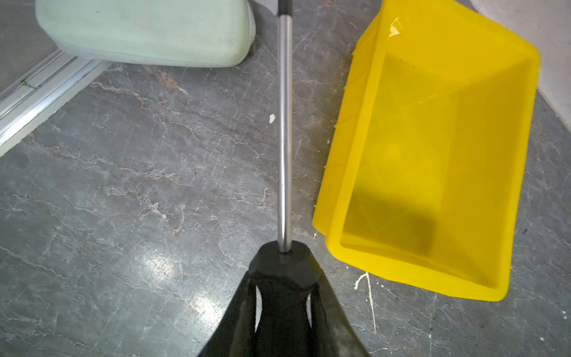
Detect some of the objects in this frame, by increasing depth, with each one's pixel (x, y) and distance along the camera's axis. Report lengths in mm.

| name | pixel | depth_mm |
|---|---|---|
| light green cushion | [201, 33] | 184 |
| yellow plastic bin | [422, 178] | 251 |

